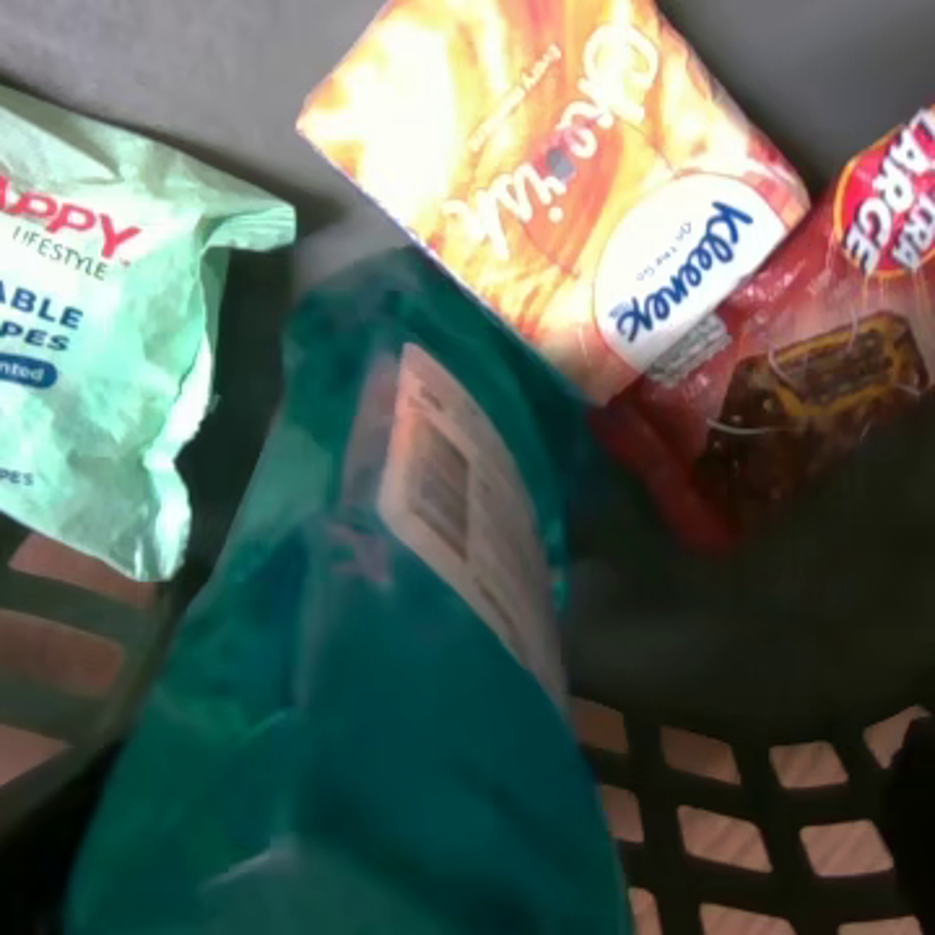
Q: Toward the teal packet seen at (380,702) in the image: is the orange Kleenex pack seen at (559,170) moved up or down?
A: down
Q: left or right: which way does the orange Kleenex pack seen at (559,170) go to reach the teal packet seen at (380,702)?
A: left
Q: Is the teal packet seen at (380,702) at a smaller or larger distance from the camera than the orange Kleenex pack seen at (559,170)? Say closer or farther.
A: closer
